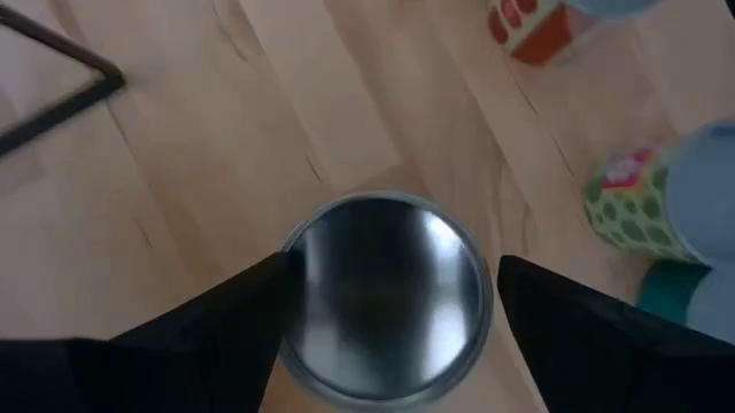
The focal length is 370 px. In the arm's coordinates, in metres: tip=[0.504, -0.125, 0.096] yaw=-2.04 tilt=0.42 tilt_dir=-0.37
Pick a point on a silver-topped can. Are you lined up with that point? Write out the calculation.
Silver-topped can: at (387, 298)
Where the gripper would land: (404, 274)
Error right in the picture ≈ -0.005 m
Error up in the picture ≈ -0.008 m
Picture right, in the arm's axes = (cos(yaw), sin(yaw)) = (cos(-2.04), sin(-2.04)) = (-0.452, -0.892)
Picture up, in the arm's axes = (-sin(yaw), cos(yaw)) = (0.892, -0.452)
Move = error right × picture right + error up × picture up = -0.005 × (-0.452, -0.892) + (-0.008) × (0.892, -0.452) = (-0.005, 0.008) m
Target = tip + move = (0.504, -0.125) + (-0.005, 0.008) = (0.499, -0.117) m
Length of the move = √((-0.005)² + 0.008²) = 0.009 m
Lined up (within 0.02 m)? 0.009 < 0.02, so yes
